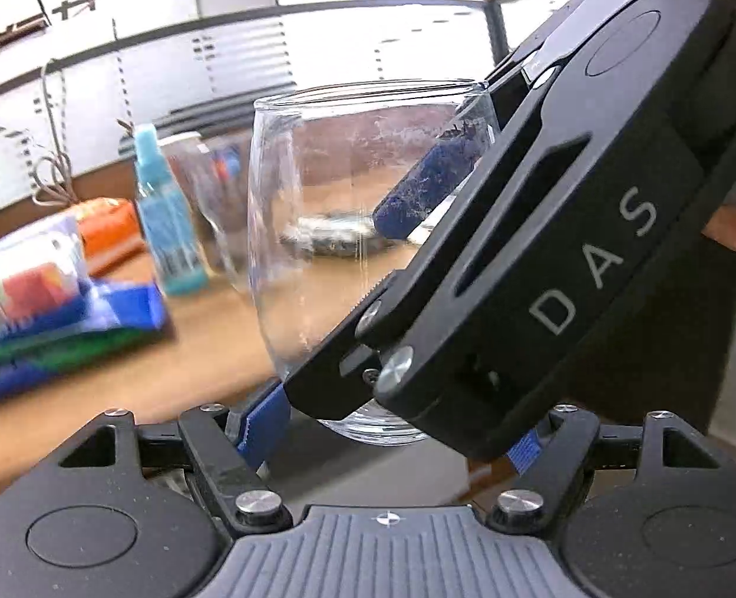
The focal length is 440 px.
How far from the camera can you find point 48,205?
563 millimetres

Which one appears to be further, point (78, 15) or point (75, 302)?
point (78, 15)

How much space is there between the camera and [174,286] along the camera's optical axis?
0.342 metres

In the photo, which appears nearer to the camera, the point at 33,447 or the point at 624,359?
the point at 33,447

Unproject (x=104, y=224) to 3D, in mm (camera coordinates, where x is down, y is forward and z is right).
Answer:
(-90, 482, -333)

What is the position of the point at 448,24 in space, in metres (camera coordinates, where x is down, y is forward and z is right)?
(-0.618, 0.853, 0.176)

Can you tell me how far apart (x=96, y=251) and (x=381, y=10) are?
713 millimetres

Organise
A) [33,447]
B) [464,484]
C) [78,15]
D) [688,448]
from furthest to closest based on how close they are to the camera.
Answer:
1. [78,15]
2. [464,484]
3. [33,447]
4. [688,448]

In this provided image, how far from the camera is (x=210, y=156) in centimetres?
31.9

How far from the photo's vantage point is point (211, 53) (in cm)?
66.0

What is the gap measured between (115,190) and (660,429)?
770 millimetres

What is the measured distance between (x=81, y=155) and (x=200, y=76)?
247 mm

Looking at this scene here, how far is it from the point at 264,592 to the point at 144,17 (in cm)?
256.3

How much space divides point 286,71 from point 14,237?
60.2 cm

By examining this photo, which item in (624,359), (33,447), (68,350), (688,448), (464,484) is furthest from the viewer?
(624,359)

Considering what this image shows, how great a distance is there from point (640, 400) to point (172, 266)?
1042mm

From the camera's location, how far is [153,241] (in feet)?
1.106

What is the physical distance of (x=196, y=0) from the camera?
1855 millimetres

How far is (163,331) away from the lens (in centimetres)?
27.9

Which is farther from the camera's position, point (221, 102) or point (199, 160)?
point (221, 102)

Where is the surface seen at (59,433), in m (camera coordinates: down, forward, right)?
(0.071, 0.182, -0.161)

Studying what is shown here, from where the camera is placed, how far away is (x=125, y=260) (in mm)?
518

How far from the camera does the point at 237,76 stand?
27.40 inches
